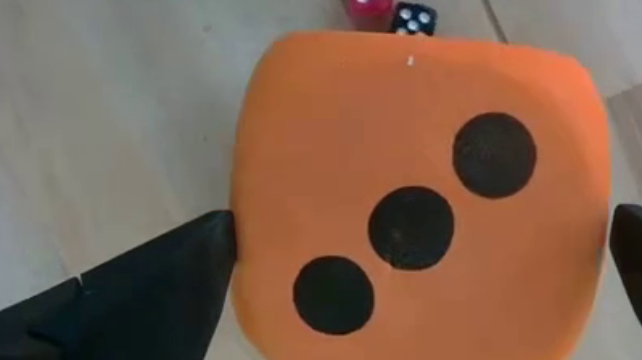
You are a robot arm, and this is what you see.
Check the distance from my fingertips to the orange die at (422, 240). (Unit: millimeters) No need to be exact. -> approx 5 millimeters
